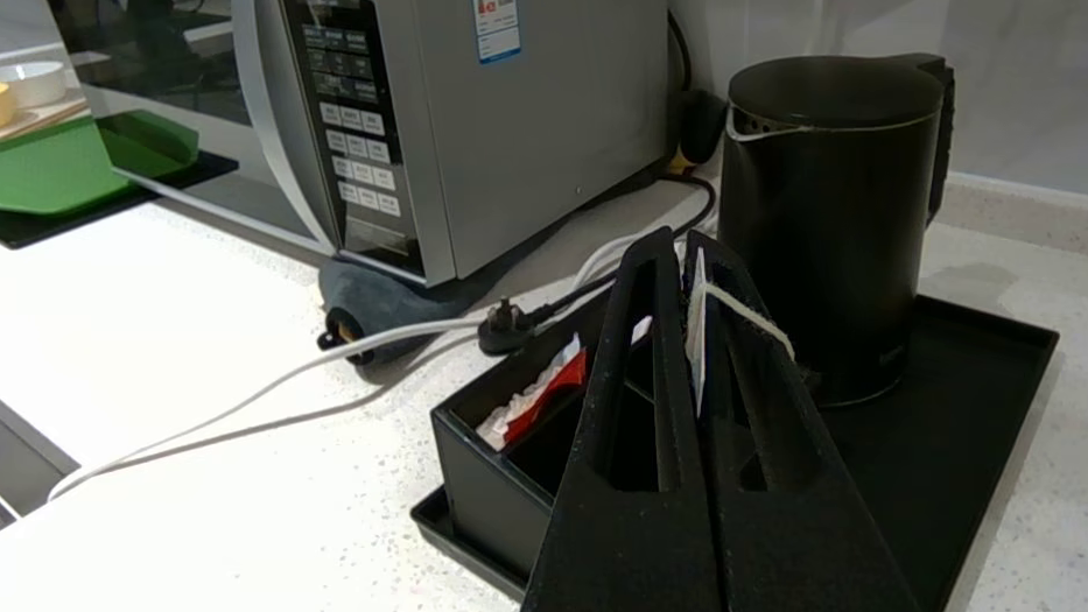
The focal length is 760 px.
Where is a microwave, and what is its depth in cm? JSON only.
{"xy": [387, 37], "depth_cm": 46.1}
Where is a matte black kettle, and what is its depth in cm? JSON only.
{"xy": [839, 125], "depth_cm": 38.0}
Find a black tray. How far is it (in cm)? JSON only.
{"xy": [926, 440], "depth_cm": 43.2}
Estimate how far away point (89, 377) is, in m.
0.532
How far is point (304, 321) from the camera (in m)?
0.581
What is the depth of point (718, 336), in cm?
10.4
